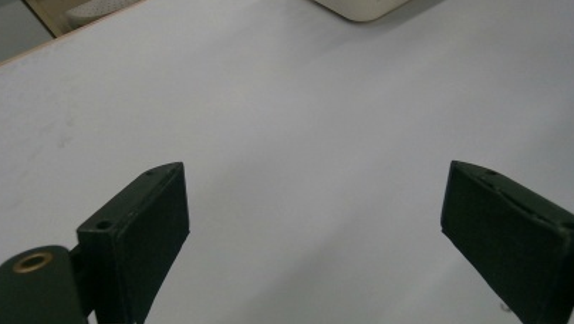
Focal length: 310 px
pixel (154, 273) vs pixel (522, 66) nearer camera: Pixel (154, 273).
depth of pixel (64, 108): 26.8 cm.
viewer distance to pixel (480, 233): 8.2 cm.
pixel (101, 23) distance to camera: 35.5 cm.
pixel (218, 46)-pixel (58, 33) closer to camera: Pixel (218, 46).
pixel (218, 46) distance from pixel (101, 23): 17.6 cm.
